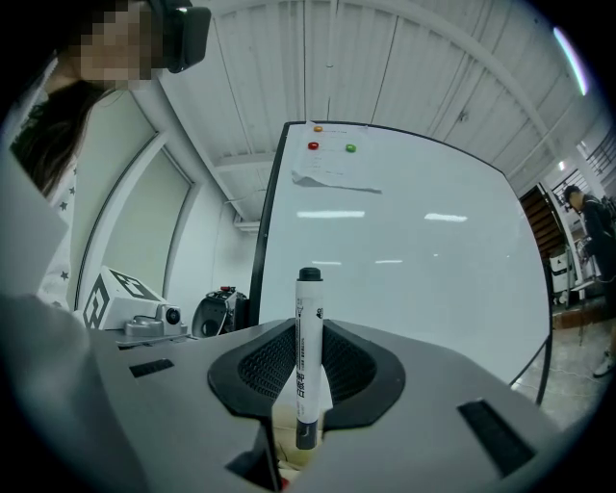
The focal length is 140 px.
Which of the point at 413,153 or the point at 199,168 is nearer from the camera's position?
the point at 413,153

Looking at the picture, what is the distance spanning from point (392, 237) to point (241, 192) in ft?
6.650

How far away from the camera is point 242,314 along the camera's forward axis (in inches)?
7.97

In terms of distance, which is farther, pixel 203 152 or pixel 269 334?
pixel 203 152

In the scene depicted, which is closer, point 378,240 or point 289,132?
point 378,240

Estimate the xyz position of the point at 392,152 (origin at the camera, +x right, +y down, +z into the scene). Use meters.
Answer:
(0.228, -0.257, 0.326)

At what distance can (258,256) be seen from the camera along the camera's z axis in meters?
0.241

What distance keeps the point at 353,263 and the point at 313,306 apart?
0.161 m

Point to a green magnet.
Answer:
(348,148)

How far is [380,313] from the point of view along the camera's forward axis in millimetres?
206

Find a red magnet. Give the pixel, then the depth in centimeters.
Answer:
[314,146], 32.9 centimeters

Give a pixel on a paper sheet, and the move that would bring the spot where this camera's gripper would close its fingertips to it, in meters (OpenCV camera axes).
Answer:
[332,172], offset (0.059, -0.215, 0.192)

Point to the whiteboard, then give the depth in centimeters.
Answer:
(403,250), 23.6 centimeters

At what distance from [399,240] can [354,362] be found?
242 mm

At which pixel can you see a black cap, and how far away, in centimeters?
(309, 274), 9.4 centimeters

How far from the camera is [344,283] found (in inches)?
8.79

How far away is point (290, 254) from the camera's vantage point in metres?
0.242

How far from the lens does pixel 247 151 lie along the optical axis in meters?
1.376

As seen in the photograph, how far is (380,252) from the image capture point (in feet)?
0.778

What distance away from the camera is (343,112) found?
1.039 metres

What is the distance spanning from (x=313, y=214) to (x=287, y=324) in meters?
0.208

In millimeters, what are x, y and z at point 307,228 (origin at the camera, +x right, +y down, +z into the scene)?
(-3, -31, 256)
